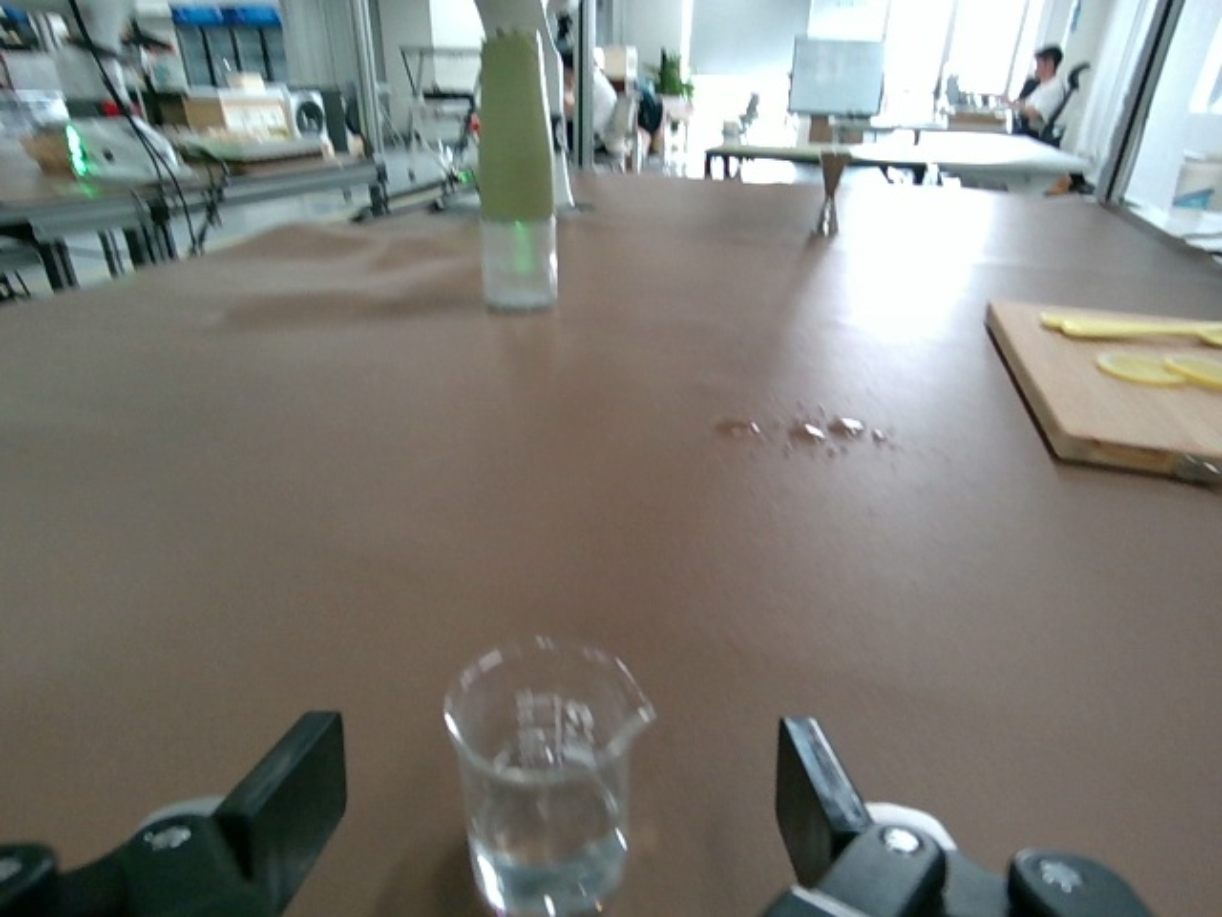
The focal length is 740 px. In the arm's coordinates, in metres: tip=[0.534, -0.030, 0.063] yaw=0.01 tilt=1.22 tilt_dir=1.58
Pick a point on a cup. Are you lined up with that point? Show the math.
Cup: at (545, 715)
Spot straight below the gripper: (574, 883)
Offset right in the picture: about -0.013 m
Offset up in the picture: about 0.067 m
Picture right, in the arm's axes = (cos(yaw), sin(yaw)) = (cos(0.01), sin(0.01)) = (1.000, 0.010)
Picture up, in the arm's axes = (-sin(yaw), cos(yaw)) = (-0.010, 1.000)
Move = offset right * picture right + offset up * picture up = -0.013 * (1.000, 0.010) + 0.067 * (-0.010, 1.000) = (-0.014, 0.067) m
New position = tip + move = (0.534, -0.030) + (-0.014, 0.067) = (0.520, 0.037) m
Length of the move = sqrt((-0.014)^2 + 0.067^2) = 0.068 m
Lined up (within 0.02 m)? 0.068 >= 0.02, so no
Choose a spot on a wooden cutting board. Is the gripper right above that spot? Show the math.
Wooden cutting board: at (1096, 419)
Spot straight below the gripper: (574, 883)
Offset right in the picture: about 0.317 m
Offset up in the picture: about 0.301 m
Picture right, in the arm's axes = (cos(yaw), sin(yaw)) = (cos(0.01), sin(0.01)) = (1.000, 0.010)
Picture up, in the arm's axes = (-sin(yaw), cos(yaw)) = (-0.010, 1.000)
Move = offset right * picture right + offset up * picture up = 0.317 * (1.000, 0.010) + 0.301 * (-0.010, 1.000) = (0.314, 0.304) m
New position = tip + move = (0.534, -0.030) + (0.314, 0.304) = (0.848, 0.274) m
Length of the move = sqrt(0.314^2 + 0.304^2) = 0.437 m
Lined up (within 0.02 m)? 0.437 >= 0.02, so no
